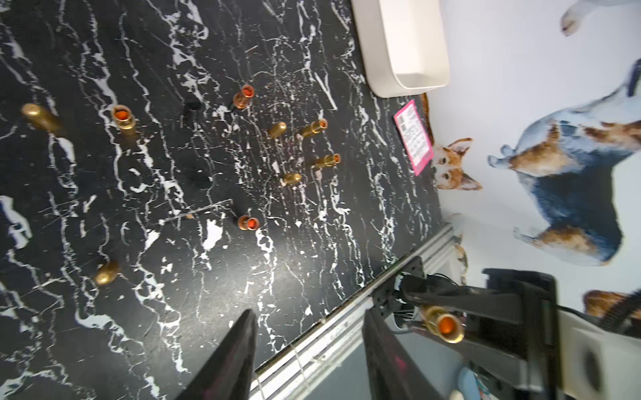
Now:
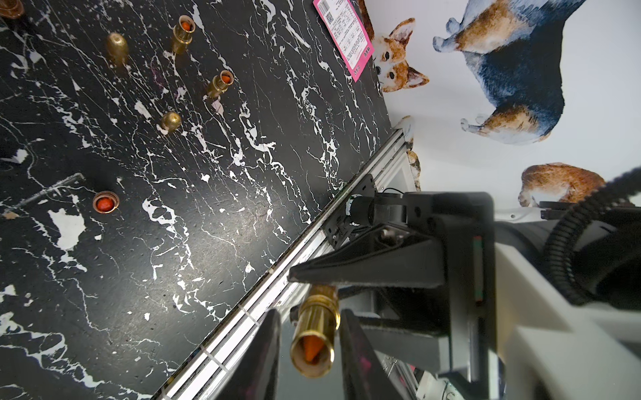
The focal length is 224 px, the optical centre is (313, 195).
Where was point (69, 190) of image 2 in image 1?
[222, 209]
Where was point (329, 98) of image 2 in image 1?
[394, 184]
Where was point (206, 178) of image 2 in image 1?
[299, 224]
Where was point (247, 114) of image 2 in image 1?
[336, 184]
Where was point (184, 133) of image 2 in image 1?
[294, 188]
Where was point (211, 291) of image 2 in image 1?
[277, 320]
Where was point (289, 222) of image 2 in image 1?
[347, 280]
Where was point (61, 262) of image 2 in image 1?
[200, 258]
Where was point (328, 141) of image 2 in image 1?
[388, 218]
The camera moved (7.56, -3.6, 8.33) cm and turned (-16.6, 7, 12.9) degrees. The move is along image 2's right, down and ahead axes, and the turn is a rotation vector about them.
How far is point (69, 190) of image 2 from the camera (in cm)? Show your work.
Match in image 1: (222, 209)
Lens distortion: small
With the camera's turn undone = (222, 209) rotated by (16.6, -7, -12.9) degrees = (186, 168)
Parallax in x = 186 - 69 = 117 px
Pixels from centre = 186 - 313 = -127 px
Depth = (focal length * move right - pixels from centre * move ahead) / parallax = (224 * 7.56 - (-127) * 8.33) / 117 = (1693.44 - (-1057.91)) / 117 = 2751.35 / 117 = 23.5 cm
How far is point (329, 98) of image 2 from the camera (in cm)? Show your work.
Match in image 1: (394, 184)
Lens distortion: small, but non-square pixels can throw off triangulation
Depth by eye: about 47.1 cm
